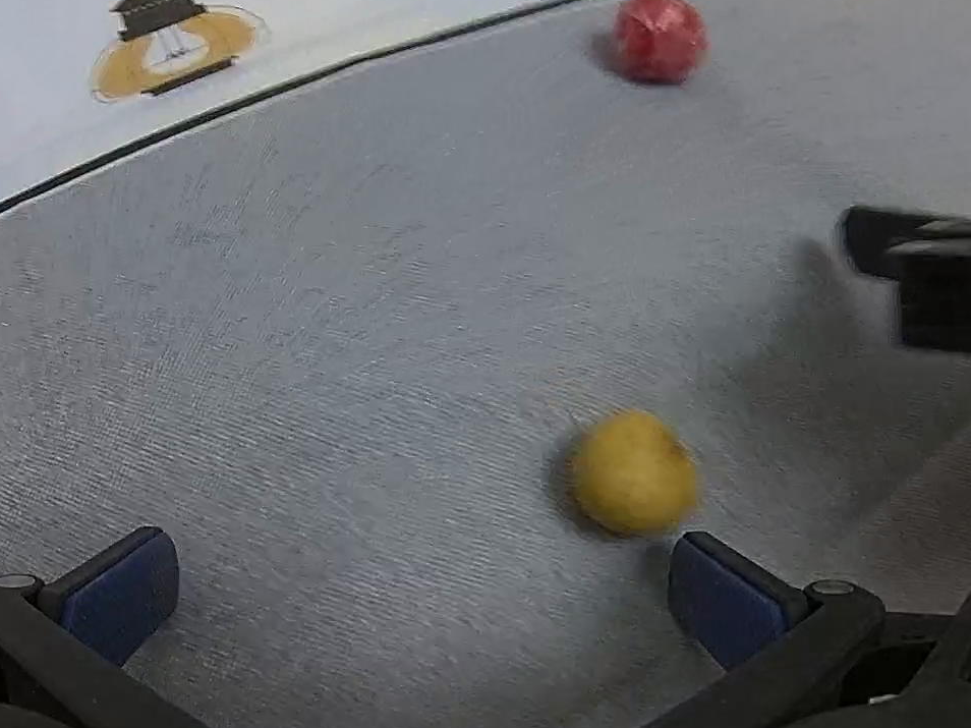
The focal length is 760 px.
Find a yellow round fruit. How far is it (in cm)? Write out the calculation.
Pixel: (635, 473)
Edges: (572, 506), (687, 449)
Size in pixels = √((687 - 572)² + (506 - 449)²) = 128 px
Actual size ≈ 2.6 cm
Depth = focal length · actual size / size in pixels = 760 · 2.6 / 128 = 15.4 cm
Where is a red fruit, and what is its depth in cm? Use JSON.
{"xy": [660, 38], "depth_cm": 22.4}
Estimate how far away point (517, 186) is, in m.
0.205
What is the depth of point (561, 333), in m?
0.177
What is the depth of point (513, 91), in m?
0.231
